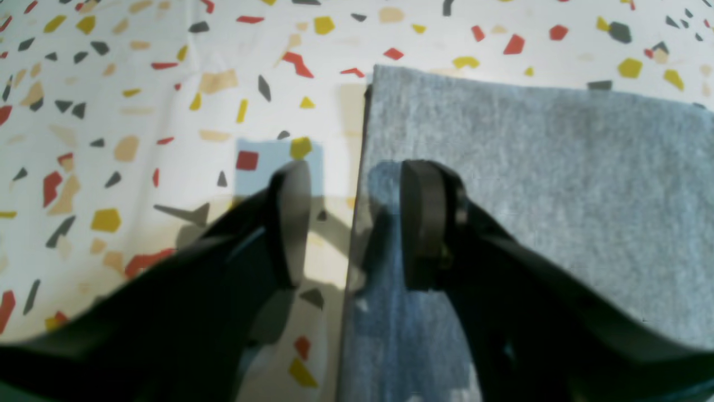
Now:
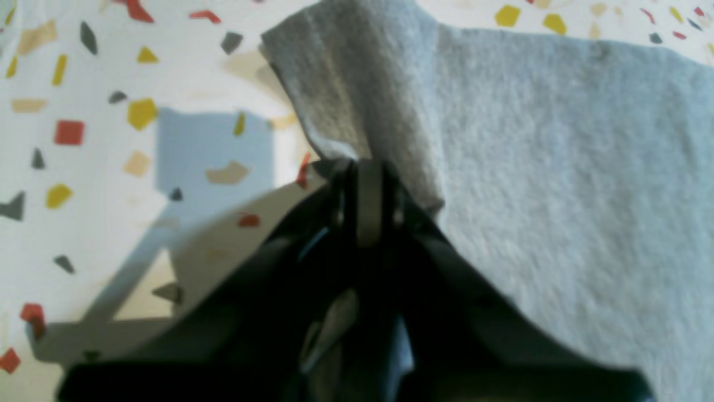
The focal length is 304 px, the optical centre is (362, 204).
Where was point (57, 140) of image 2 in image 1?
[237, 166]
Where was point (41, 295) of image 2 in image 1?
hidden
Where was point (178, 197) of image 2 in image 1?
[323, 218]
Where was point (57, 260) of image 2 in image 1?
hidden
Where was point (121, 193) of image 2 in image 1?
hidden
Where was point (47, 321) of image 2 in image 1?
hidden
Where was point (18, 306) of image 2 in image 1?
hidden
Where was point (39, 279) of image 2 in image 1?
hidden
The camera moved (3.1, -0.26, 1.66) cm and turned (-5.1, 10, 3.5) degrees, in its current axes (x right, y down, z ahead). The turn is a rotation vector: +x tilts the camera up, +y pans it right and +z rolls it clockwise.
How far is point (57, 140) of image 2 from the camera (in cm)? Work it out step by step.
Same point in image 1: (237, 166)
Lens distortion: small
Corrected for the turn = (237, 166) rotated by (5.1, -10, -3.5) degrees = (164, 143)
Disparity in x = 164 − 57 = 107 px
Pixels from centre = 164 − 362 = -198 px
Depth = (focal length × move right − pixels from centre × move ahead) ÷ disparity = (304 × 3.1 − (-198) × 1.66) ÷ 107 = (942.4 − (-328.68)) ÷ 107 = 1271.08 ÷ 107 = 11.9 cm
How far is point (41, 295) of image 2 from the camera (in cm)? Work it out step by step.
Same point in image 1: hidden, so can't triangulate
Depth by eye ≈ 10.7 cm
